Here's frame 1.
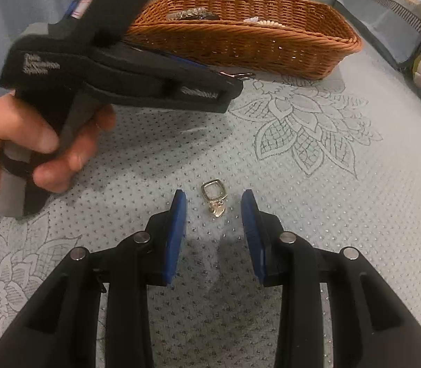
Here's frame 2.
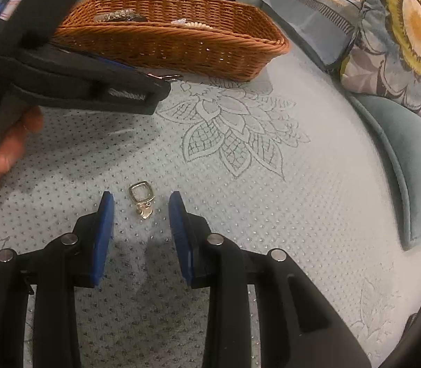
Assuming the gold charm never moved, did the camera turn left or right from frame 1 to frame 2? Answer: Right.
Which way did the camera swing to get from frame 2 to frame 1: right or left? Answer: Left.
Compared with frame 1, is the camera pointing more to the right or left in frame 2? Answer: Right.
